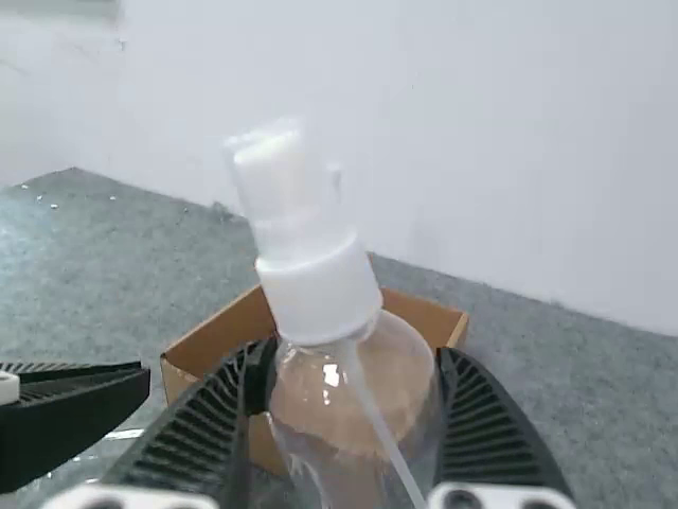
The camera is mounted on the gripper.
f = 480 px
Subtracting the depth of point (486, 484) from that of point (243, 62) gives 437 millimetres.
Comparing how far point (496, 391) and point (559, 121) are from the camera, the farther is point (559, 121).
In this image, the depth of point (395, 199) is roughly 502 millimetres.
Measured from the camera, point (242, 255) is 514 millimetres away.
From the lens, point (384, 422) is about 107 millimetres away.
